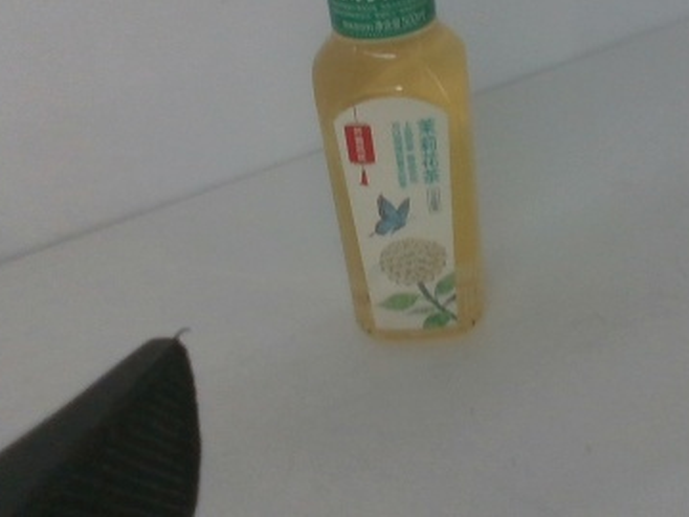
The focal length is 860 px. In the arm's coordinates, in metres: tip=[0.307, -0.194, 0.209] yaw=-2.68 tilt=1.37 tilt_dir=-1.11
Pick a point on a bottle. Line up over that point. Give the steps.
Bottle: pixel (389, 75)
Where the gripper would land: below the image
Offset right in the image: about -0.020 m
Offset up in the image: about 0.196 m
Image right, in the arm's axes = (cos(yaw), sin(yaw)) = (cos(-2.68), sin(-2.68)) = (-0.895, -0.445)
Image up, in the arm's axes = (-sin(yaw), cos(yaw)) = (0.445, -0.895)
Move = offset right * image right + offset up * image up = -0.020 * (-0.895, -0.445) + 0.196 * (0.445, -0.895) = (0.105, -0.167) m
Target = tip + move = (0.307, -0.194) + (0.105, -0.167) = (0.412, -0.361) m
Distance to move = sqrt(0.105^2 + (-0.167)^2) = 0.197 m
Lined up before moving (within 0.02 m)? 0.197 >= 0.02, so no
